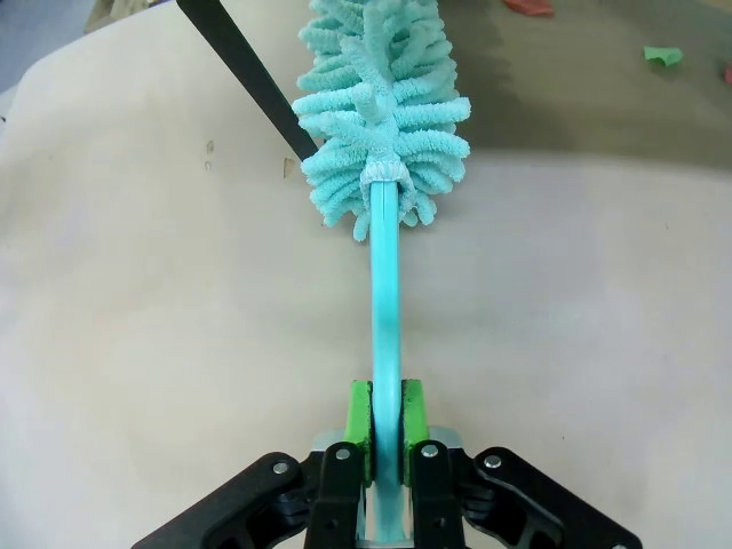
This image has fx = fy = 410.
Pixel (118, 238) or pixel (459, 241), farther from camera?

pixel (118, 238)

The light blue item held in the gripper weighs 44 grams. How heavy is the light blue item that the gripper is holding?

44 grams

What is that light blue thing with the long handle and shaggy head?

A fluffy duster

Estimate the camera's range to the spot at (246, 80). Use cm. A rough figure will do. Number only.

13

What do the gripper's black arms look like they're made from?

They look like they are made of hard black plastic, with metal screws at the joints.

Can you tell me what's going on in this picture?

A black gripper with green pads is holding a light blue fluffy duster by its handle over a pale surface, with a few small red and green scraps near the top right.

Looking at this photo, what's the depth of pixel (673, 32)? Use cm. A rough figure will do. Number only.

21

